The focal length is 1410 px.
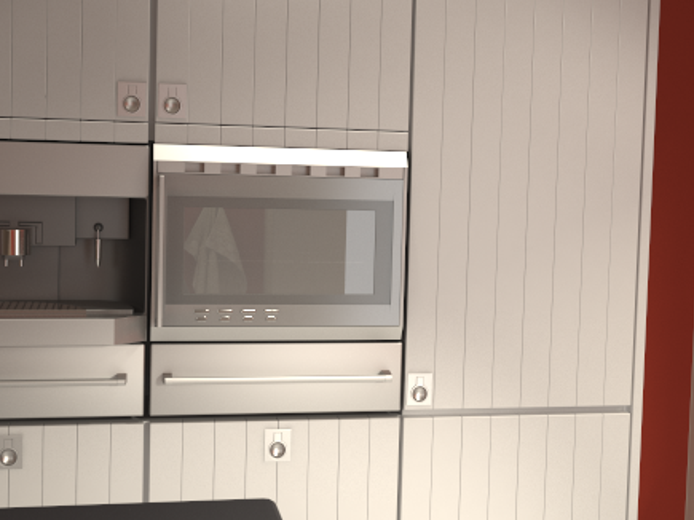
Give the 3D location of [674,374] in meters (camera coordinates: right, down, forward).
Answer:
(1.06, 0.37, 4.50)

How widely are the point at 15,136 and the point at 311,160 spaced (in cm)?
68

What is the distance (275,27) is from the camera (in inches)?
136

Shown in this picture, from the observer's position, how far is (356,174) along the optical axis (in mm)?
3502

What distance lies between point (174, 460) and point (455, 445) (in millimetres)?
701

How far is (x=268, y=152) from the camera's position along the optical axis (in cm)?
348

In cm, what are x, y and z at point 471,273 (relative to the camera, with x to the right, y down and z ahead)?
(32, 3, 360)

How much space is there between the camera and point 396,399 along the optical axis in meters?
3.60

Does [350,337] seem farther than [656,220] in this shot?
No

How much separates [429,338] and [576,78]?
766 mm

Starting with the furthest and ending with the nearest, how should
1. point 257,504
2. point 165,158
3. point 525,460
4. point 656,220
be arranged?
point 656,220 > point 525,460 > point 165,158 > point 257,504

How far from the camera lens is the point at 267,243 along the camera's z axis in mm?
3491

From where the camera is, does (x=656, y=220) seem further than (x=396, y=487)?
Yes

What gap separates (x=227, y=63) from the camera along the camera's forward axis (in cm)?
345

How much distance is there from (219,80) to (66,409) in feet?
2.83

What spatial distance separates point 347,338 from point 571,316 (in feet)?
1.94

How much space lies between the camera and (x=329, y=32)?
11.4 ft

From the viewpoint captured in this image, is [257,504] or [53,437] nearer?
[257,504]

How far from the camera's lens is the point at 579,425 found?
3.68 meters

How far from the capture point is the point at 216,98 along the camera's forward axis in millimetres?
3458

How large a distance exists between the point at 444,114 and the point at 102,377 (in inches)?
41.2

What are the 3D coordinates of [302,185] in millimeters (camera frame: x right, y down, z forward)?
(-106, -181, 3484)

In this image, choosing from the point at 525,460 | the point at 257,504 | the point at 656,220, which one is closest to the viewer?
the point at 257,504
